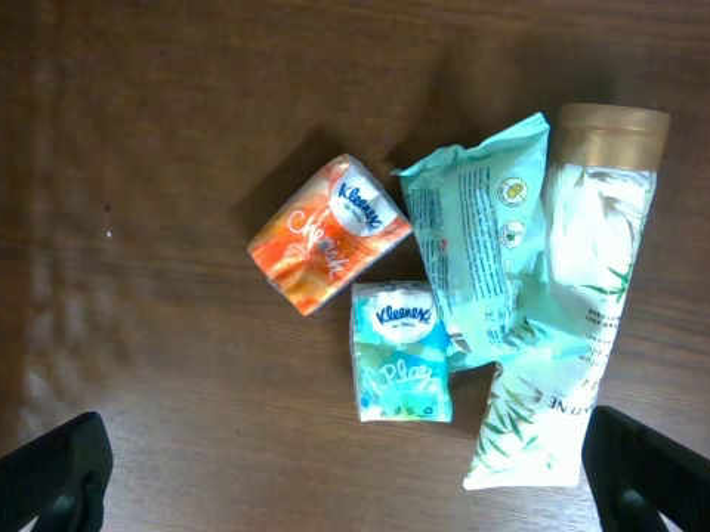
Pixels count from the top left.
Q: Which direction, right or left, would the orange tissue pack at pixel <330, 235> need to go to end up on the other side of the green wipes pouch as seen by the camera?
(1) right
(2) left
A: (1) right
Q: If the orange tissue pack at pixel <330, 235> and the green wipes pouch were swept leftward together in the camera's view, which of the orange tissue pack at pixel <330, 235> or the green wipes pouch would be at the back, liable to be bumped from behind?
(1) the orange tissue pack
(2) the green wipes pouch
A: (2) the green wipes pouch
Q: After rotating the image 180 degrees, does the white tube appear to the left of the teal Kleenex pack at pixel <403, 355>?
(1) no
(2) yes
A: (2) yes
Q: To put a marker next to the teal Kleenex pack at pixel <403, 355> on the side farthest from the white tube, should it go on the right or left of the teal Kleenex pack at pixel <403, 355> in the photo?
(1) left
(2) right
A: (1) left
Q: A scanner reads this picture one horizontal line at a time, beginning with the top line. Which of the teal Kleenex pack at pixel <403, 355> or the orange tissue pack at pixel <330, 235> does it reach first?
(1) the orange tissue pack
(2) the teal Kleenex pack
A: (1) the orange tissue pack
